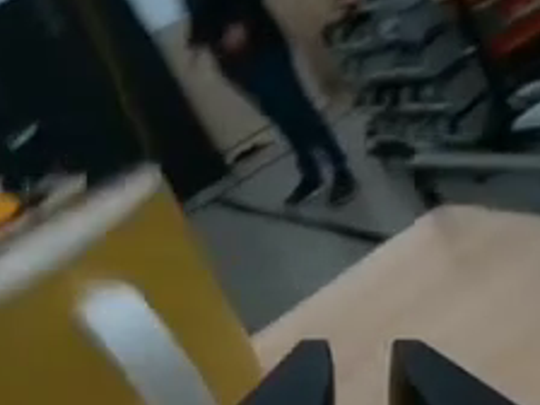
From the camera's point of view, how much farther is the point at <300, 153> than the point at <425, 372>?
A: 5.30 m
B: 3.54 m
-> B
Let me know the depth of the point at <256, 251>.
A: 10.00 m
B: 5.95 m
C: 3.54 m
-> C
the point at <114, 365> or the point at <83, 47> nearer to camera
A: the point at <83, 47>
B: the point at <114, 365>
-> B
Would you say the point at <321, 266> sits under 1.5 m away from the camera?
A: No
B: Yes
-> A
Please tell me the depth of the point at <529, 22> as seen from the camera.
A: 1.46 m
B: 3.17 m
C: 6.87 m
-> B
